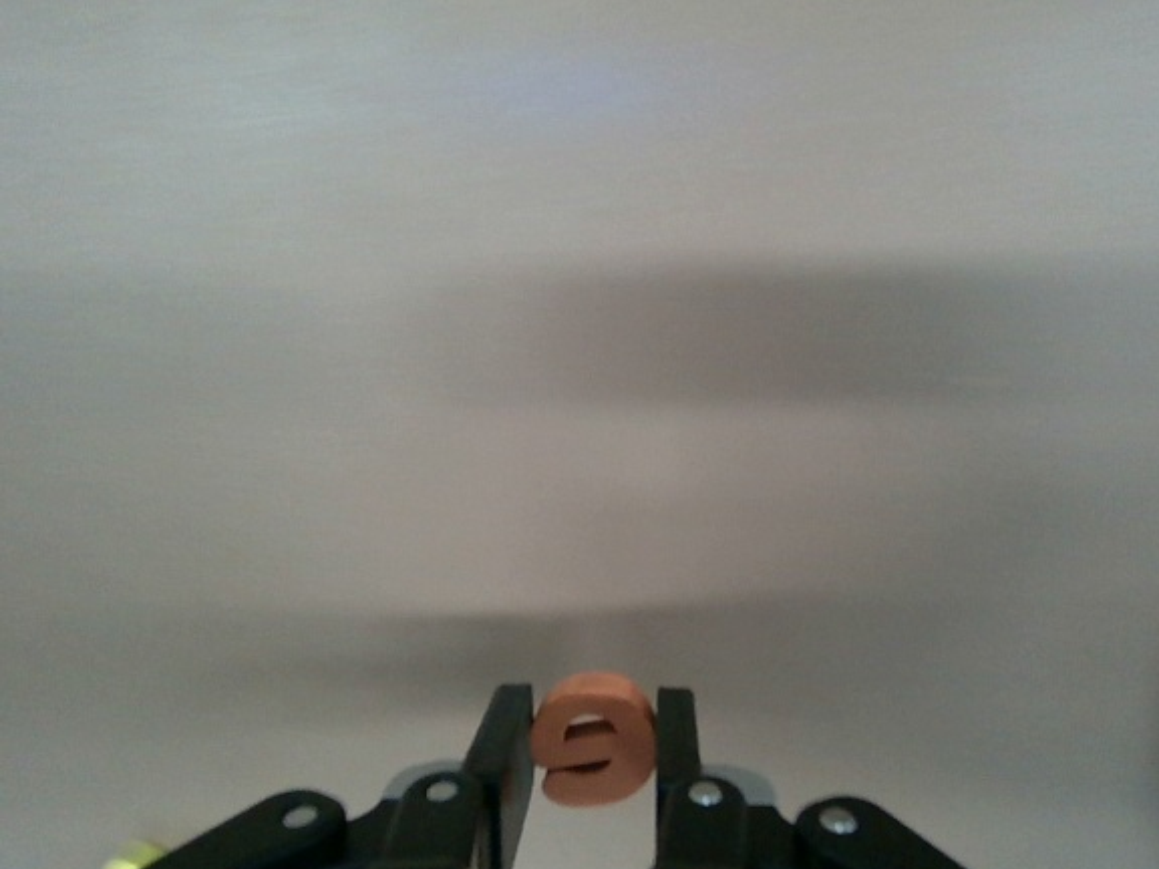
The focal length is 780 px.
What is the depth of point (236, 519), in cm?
18.9
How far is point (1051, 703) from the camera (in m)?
0.211
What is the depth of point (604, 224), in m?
0.171
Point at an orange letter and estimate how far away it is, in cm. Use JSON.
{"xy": [592, 729], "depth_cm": 15.2}
